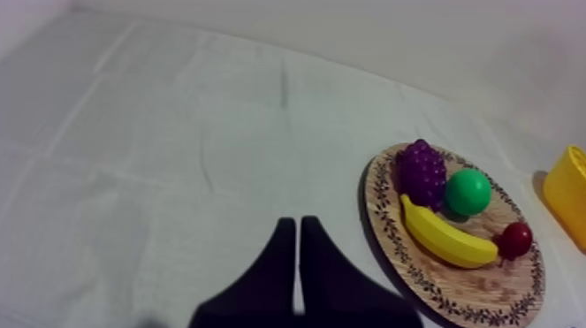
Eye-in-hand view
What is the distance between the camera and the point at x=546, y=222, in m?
Looks like 0.488 meters.

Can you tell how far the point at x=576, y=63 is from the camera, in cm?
Depth: 60.0 centimeters.

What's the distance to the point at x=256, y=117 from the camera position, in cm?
Maybe 46.6 centimeters.

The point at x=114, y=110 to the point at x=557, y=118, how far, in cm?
They're about 102.3 centimeters apart.

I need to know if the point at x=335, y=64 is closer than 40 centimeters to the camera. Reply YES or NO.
NO

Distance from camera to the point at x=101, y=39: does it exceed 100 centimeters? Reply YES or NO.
NO

